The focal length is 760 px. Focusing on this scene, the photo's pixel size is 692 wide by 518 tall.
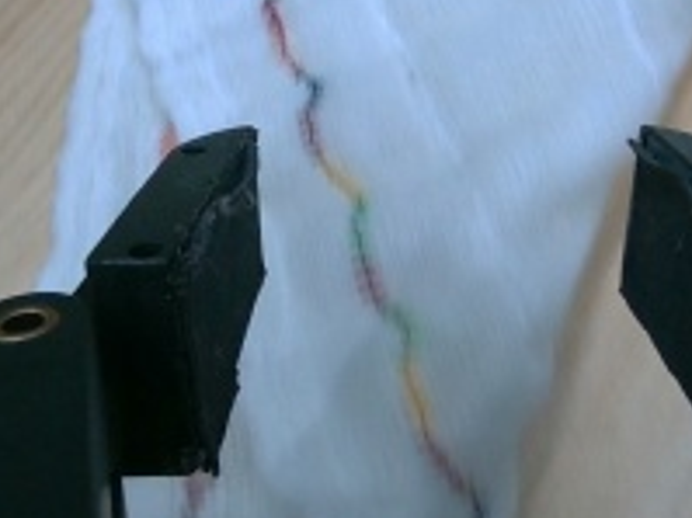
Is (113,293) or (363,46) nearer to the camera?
(113,293)

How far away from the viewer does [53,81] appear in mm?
181

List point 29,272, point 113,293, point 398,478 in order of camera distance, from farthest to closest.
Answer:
point 29,272
point 398,478
point 113,293

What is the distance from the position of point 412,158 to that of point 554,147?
32 millimetres

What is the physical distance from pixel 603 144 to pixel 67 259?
0.388 ft

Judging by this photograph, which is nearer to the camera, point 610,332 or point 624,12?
point 610,332

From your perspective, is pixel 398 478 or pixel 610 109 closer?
pixel 398 478

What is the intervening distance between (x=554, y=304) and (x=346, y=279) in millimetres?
43

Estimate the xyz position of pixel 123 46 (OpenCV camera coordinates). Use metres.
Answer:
(-0.054, -0.052, 0.184)

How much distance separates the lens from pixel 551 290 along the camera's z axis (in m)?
0.153

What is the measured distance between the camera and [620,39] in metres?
0.174

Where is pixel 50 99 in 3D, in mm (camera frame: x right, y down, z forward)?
(-69, -38, 179)

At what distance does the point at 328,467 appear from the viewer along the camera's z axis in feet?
0.468

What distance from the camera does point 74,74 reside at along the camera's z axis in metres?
0.181

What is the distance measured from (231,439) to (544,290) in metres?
0.068

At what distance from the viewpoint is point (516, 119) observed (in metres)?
0.168

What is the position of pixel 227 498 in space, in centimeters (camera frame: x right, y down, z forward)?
(-2.1, 4.3, 14.2)

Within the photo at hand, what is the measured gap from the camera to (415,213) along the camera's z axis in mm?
161

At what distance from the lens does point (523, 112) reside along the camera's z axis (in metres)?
0.169

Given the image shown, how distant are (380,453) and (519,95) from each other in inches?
3.37

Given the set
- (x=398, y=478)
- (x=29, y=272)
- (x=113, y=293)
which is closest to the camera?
(x=113, y=293)

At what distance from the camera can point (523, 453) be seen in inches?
5.56

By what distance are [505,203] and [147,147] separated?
0.081 m
